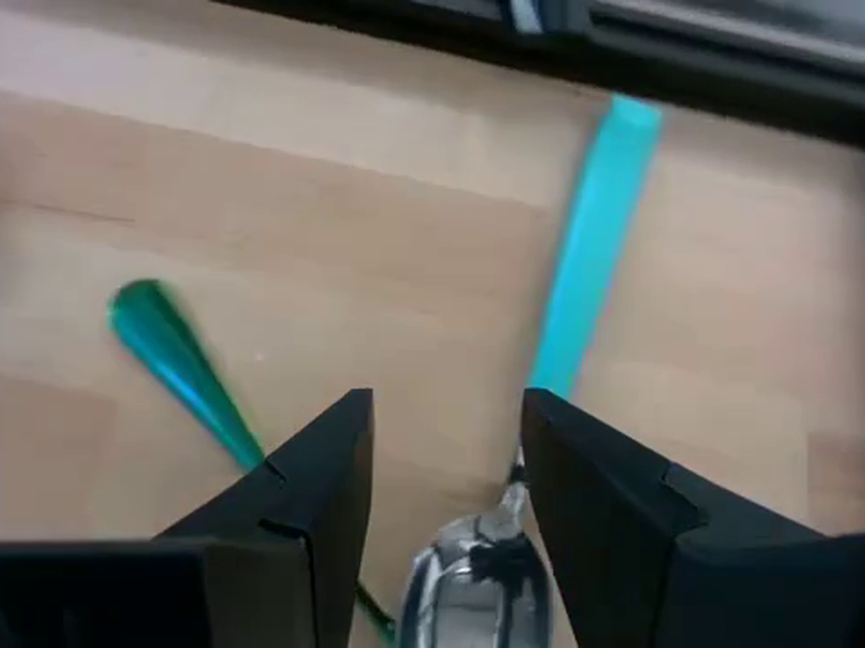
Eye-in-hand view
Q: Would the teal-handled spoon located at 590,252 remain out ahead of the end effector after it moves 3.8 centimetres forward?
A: Yes.
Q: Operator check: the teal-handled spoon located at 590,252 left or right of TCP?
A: Right.
